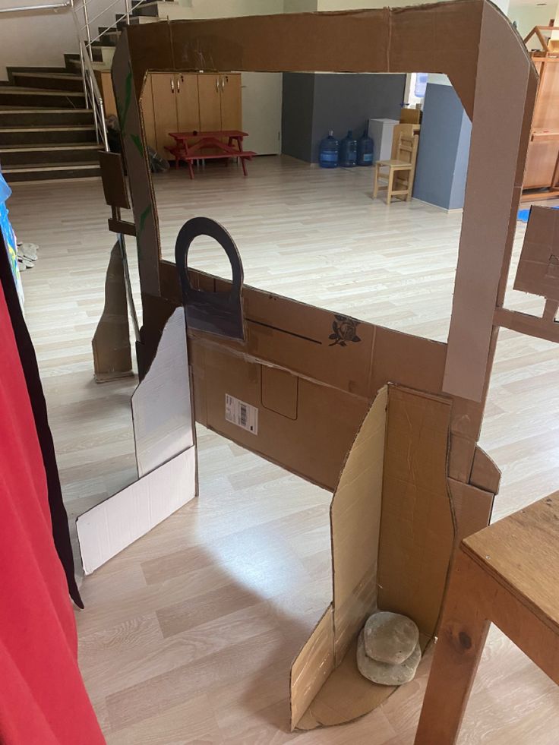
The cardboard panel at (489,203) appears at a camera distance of 169 centimetres.
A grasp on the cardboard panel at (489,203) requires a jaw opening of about 10 centimetres.
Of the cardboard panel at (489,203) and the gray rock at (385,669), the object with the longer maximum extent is the cardboard panel.
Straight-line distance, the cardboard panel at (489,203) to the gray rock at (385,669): 119 centimetres.
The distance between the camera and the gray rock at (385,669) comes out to 215 centimetres.
